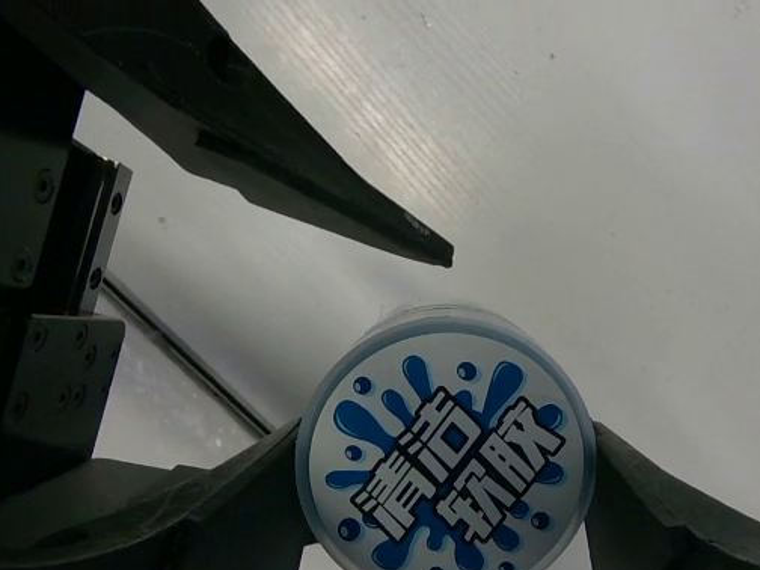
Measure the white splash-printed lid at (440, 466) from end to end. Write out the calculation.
Physical size ≈ 6.2 cm
Edge pixels: (342, 565), (550, 357)
Size in the image = √((550 - 342)² + (565 - 357)²) = 294 px
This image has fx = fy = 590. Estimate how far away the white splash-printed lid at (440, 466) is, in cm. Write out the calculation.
Depth = focal length · physical size / size in the image = 590 · 6.2 / 294 = 12.4 cm
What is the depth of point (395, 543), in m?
0.125
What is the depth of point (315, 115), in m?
0.345
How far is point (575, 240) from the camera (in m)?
0.364
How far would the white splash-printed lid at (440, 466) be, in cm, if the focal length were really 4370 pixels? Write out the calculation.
Depth = focal length · physical size / size in the image = 4370 · 6.2 / 294 = 92.2 cm
